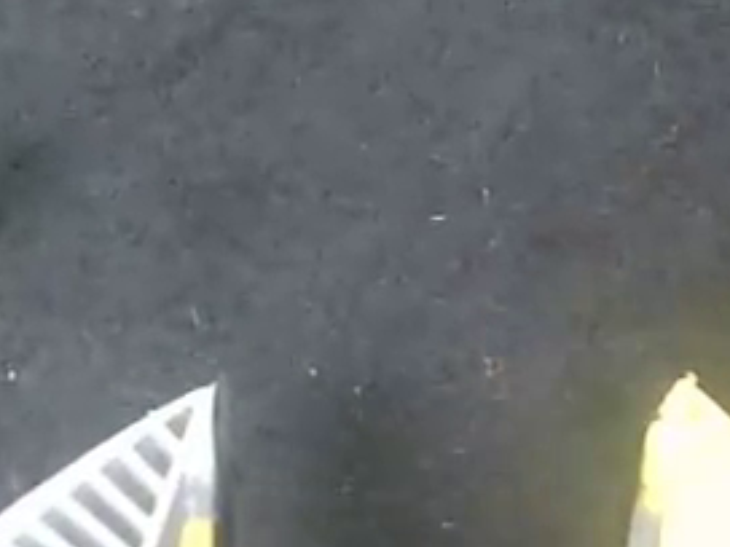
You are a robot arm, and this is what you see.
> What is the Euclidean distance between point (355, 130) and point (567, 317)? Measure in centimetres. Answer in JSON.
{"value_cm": 3.7}
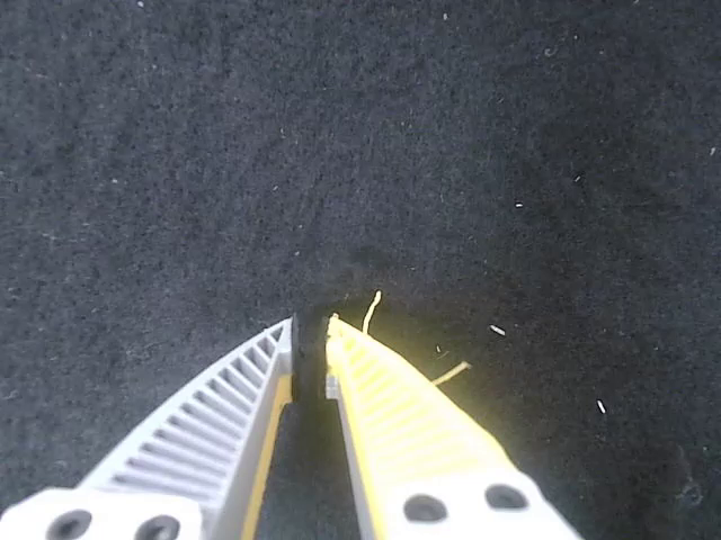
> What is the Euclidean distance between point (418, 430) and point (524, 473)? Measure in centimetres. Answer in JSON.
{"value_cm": 6.1}
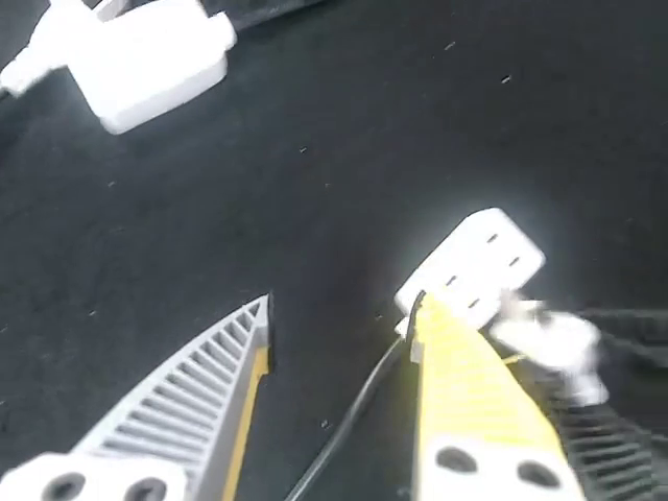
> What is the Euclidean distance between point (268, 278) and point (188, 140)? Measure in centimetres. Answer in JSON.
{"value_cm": 6.4}
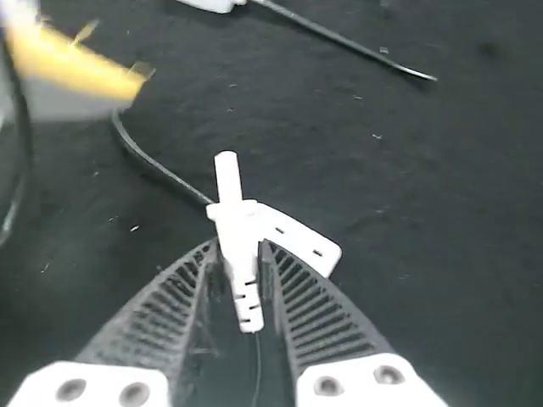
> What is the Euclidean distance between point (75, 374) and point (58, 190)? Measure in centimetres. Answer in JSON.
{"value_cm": 15.6}
